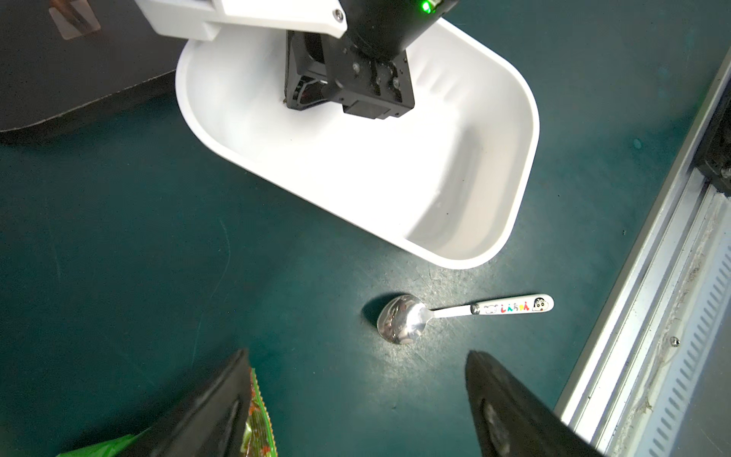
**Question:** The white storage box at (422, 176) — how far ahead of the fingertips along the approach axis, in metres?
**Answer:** The white storage box at (422, 176) is 0.172 metres ahead.

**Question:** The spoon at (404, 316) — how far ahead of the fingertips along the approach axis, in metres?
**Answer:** The spoon at (404, 316) is 0.087 metres ahead.

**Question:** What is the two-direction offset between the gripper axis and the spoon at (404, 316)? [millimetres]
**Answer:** The sideways and vertical offset from the gripper's axis to the spoon at (404, 316) is 34 millimetres right and 66 millimetres down.

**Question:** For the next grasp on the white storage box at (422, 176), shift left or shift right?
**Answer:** Should be right.

